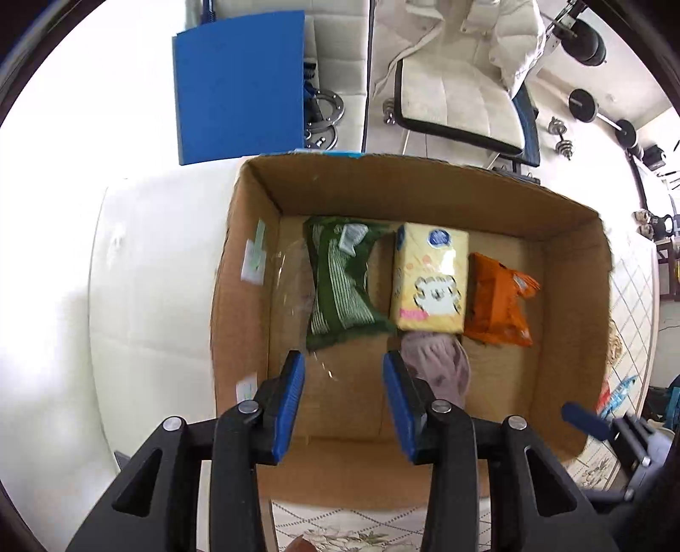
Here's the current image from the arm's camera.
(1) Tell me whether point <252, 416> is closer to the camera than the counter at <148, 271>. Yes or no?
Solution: Yes
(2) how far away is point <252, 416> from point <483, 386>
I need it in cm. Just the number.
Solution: 25.8
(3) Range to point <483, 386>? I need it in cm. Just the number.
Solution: 24.1
